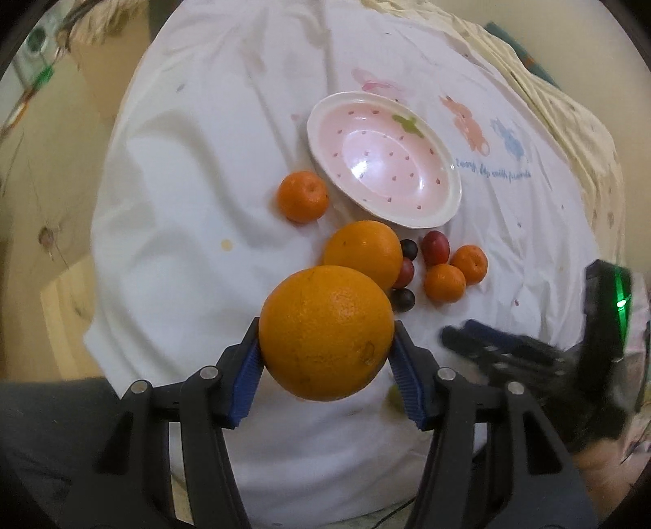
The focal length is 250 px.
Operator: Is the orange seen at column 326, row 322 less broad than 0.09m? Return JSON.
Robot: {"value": true}
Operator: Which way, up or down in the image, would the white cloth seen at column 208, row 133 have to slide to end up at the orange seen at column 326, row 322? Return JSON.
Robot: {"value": "down"}
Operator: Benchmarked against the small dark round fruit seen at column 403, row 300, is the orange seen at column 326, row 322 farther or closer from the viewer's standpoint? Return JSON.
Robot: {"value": "closer"}
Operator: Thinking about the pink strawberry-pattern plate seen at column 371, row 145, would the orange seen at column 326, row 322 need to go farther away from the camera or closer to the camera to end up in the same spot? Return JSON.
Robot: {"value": "farther"}
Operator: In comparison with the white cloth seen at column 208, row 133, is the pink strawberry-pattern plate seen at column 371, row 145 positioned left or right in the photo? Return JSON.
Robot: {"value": "right"}
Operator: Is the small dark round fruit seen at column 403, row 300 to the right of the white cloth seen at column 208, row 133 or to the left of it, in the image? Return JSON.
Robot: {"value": "right"}
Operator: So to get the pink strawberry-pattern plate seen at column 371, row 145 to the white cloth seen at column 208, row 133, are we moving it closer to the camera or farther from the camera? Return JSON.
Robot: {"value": "closer"}
